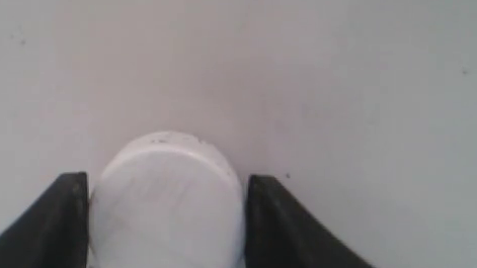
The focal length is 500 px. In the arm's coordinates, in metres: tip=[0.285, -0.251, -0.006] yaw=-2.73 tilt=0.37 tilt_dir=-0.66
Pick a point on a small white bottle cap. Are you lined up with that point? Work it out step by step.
Small white bottle cap: pixel (167, 229)
Spot straight below the gripper: (174, 212)
Error right in the picture ≈ 0.001 m
Error up in the picture ≈ 0.001 m
Picture right, in the arm's axes = (cos(yaw), sin(yaw)) = (cos(-2.73), sin(-2.73)) = (-0.916, -0.400)
Picture up, in the arm's axes = (-sin(yaw), cos(yaw)) = (0.400, -0.916)
Move = error right × picture right + error up × picture up = 0.001 × (-0.916, -0.400) + 0.001 × (0.400, -0.916) = (-0.001, -0.001) m
Target = tip + move = (0.285, -0.251) + (-0.001, -0.001) = (0.284, -0.252) m
Distance to move = √((-0.001)² + (-0.001)²) = 0.001 m
Lined up (within 0.02 m)? 0.001 < 0.02, so yes
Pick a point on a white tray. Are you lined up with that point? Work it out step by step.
White tray: pixel (301, 11)
Spot straight below the gripper: (174, 212)
Error right in the picture ≈ 0.030 m
Error up in the picture ≈ 0.049 m
Picture right, in the arm's axes = (cos(yaw), sin(yaw)) = (cos(-2.73), sin(-2.73)) = (-0.916, -0.400)
Picture up, in the arm's axes = (-sin(yaw), cos(yaw)) = (0.400, -0.916)
Move = error right × picture right + error up × picture up = 0.030 × (-0.916, -0.400) + 0.049 × (0.400, -0.916) = (-0.008, -0.057) m
Target = tip + move = (0.285, -0.251) + (-0.008, -0.057) = (0.277, -0.308) m
Distance to move = √((-0.008)² + (-0.057)²) = 0.058 m
Lined up (within 0.02 m)? 0.058 ≥ 0.02, so no
